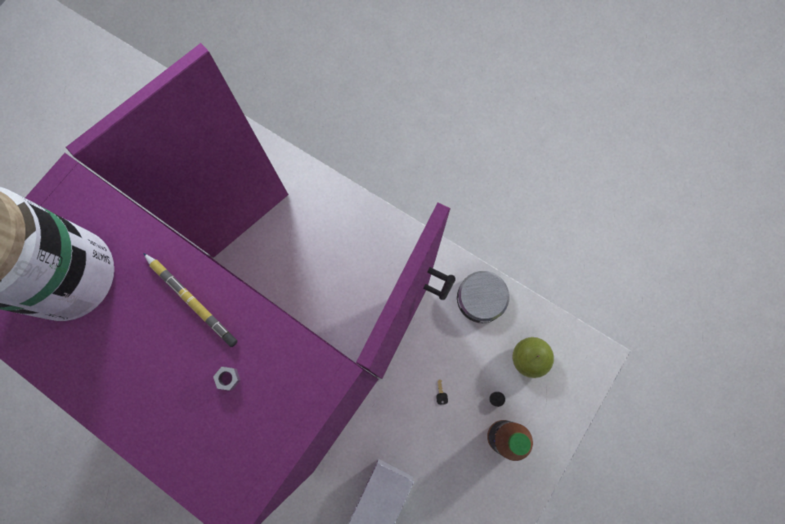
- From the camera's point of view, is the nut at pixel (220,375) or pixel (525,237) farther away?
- pixel (525,237)
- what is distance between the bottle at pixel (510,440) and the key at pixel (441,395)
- 16.5 cm
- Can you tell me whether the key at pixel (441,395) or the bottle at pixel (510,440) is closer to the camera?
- the bottle
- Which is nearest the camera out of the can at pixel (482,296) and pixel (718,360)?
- the can at pixel (482,296)
